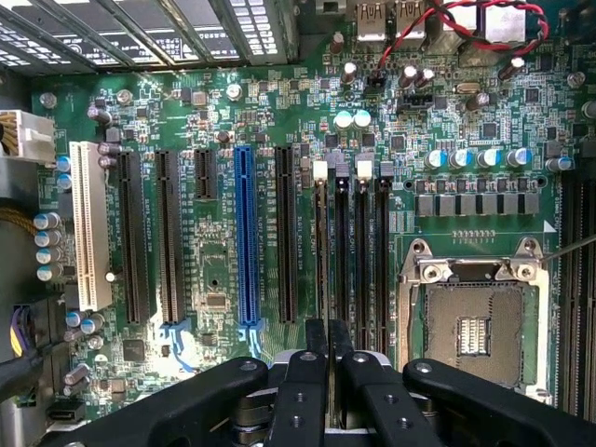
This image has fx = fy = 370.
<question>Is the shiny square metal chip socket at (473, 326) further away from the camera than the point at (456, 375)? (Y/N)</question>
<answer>Y.</answer>
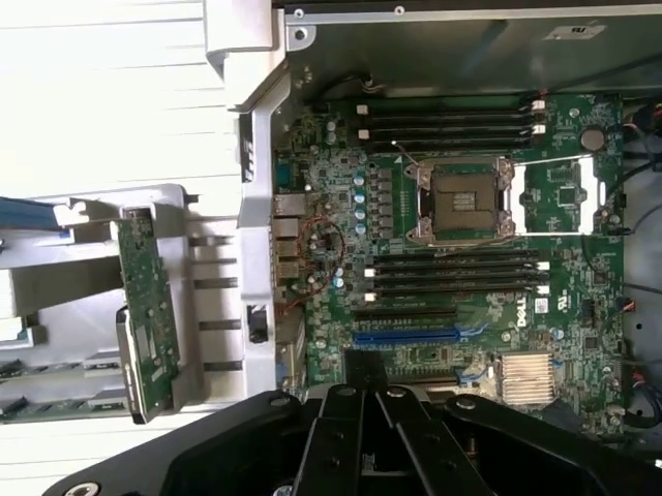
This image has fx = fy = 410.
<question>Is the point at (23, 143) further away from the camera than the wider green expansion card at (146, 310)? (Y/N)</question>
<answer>Y.</answer>
